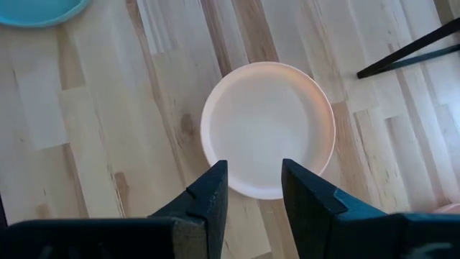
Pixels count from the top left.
[request] Up or down, going by the wrist camera, to point the end effector at the teal plate seen at (x=23, y=13)?
[reply] Up.
[request] gripper pushed 120 mm where it points... still short of the teal plate seen at (x=23, y=13)? Yes or no?
[reply] Yes.
[request] lateral delta fingertips to the teal plate seen at (x=23, y=13)
[reply] Left 292 mm.
